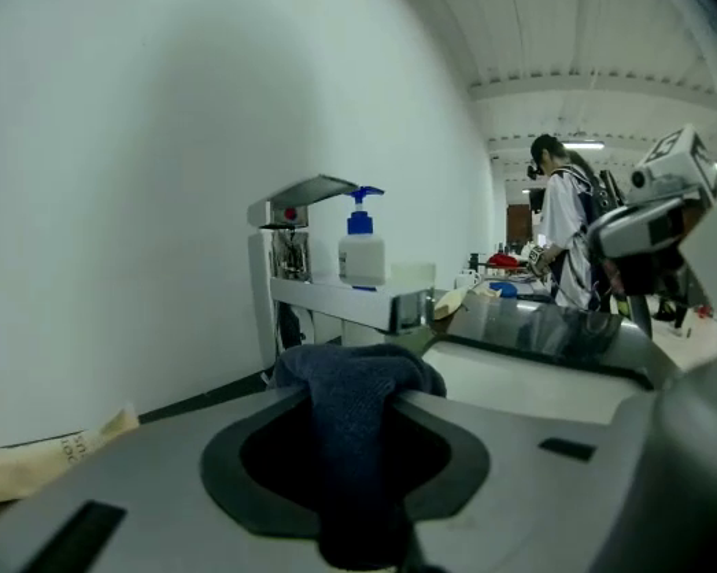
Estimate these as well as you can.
The faucet near column 300, row 258 is how far from the camera? -> Approx. 16.2cm.
What distance is there between the faucet near column 300, row 258 and the spot at column 196, row 132? -> Approx. 17.6cm.
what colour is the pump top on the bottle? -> the pump top is blue.
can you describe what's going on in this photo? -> a gripper's wide-angle camera is looking along a white wall at a sink area with a metal faucet, a pump bottle and a dark cloth up close. further back, a person in a dark cap is standing by a cluttered work surface. part of some robotic-looking equipment shows on the right.
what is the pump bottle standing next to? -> the faucet
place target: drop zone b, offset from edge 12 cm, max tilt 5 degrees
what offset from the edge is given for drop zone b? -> 12 cm
The spot at column 200, row 172 is less than 8cm from camera, true? Reply YES or NO. -> NO.
